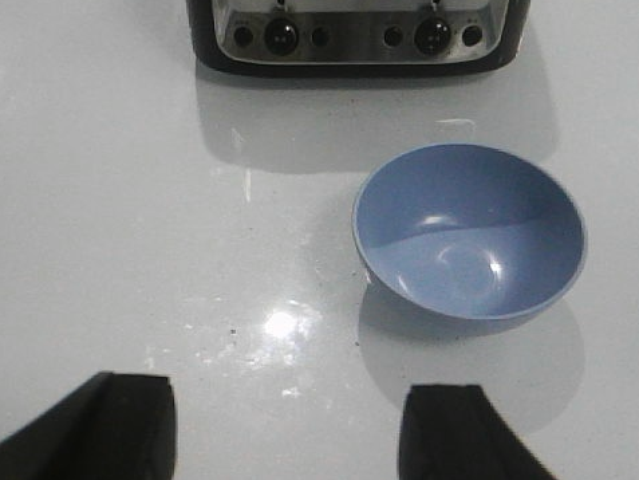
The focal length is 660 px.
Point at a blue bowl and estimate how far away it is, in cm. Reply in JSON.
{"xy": [465, 228], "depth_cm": 44.3}
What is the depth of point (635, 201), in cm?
46.2
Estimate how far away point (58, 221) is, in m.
0.468
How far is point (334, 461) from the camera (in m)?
0.363
